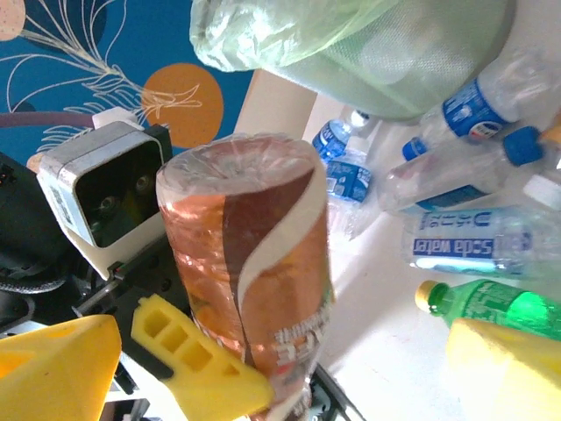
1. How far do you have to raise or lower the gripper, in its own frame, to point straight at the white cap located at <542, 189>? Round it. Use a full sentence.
For the arm to point straight at the white cap located at <542, 189>, its up/down shift in the tool frame is 3 cm down.
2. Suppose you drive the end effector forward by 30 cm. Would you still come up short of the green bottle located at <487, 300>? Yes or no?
no
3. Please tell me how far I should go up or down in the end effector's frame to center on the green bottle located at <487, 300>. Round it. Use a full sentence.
The up/down move of the end effector in its own frame that lines it up with the green bottle located at <487, 300> is 11 cm down.
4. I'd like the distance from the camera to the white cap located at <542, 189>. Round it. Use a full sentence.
By my estimate, the white cap located at <542, 189> is 26 cm from the camera.
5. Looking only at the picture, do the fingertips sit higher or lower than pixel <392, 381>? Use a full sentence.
In the picture, the fingertips appear higher than pixel <392, 381>.
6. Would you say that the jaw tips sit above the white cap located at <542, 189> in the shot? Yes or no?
No.
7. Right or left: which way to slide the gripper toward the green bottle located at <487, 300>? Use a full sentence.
From the hand's current position, the green bottle located at <487, 300> is to the right.
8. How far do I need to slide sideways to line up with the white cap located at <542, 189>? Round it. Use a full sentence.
Measured left/right from the fingertips, the white cap located at <542, 189> sits 20 cm right.
